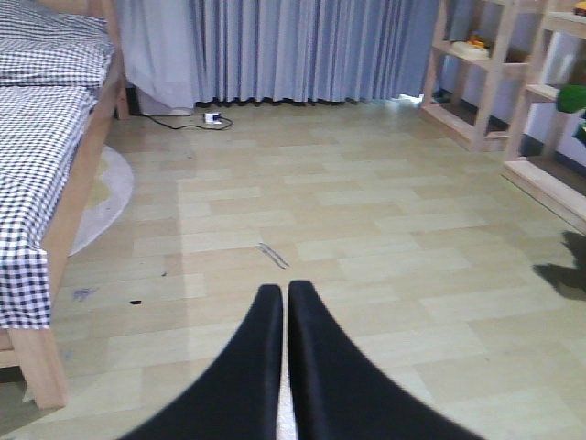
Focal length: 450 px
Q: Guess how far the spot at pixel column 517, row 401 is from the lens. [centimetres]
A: about 119.9 cm
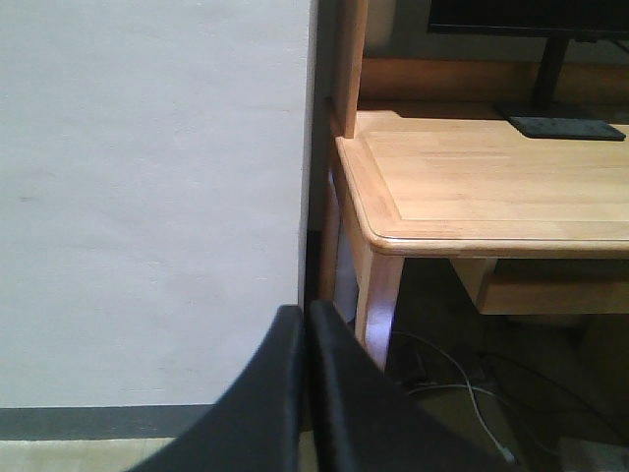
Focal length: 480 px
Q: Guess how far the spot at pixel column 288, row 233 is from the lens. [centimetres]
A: about 85.9 cm
